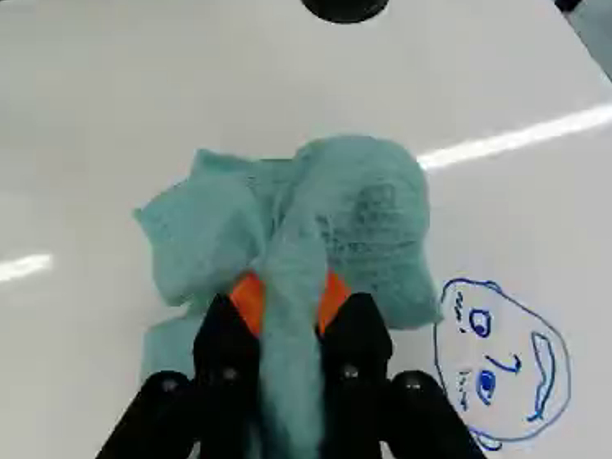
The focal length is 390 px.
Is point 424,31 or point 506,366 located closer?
point 506,366

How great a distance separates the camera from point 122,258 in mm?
290

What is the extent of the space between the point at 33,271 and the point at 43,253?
15 mm

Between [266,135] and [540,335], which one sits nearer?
[540,335]

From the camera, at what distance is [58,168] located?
312mm

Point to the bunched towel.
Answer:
(371,210)

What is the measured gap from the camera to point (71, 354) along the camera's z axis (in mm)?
265

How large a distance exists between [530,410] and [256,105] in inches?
12.04

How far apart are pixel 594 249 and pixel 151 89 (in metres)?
0.385

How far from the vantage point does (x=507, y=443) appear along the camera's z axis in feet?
0.856

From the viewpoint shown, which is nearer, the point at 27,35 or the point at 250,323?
the point at 250,323

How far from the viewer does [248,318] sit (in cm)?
13.0

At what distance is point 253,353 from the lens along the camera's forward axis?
0.409 feet

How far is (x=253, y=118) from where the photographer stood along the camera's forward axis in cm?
33.5

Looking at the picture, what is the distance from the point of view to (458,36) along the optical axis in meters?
0.371

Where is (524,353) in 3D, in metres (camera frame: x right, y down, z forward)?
(0.149, 0.085, 0.280)

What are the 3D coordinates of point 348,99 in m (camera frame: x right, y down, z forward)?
(0.037, -0.115, 0.345)

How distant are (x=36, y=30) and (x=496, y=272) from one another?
46.2 centimetres
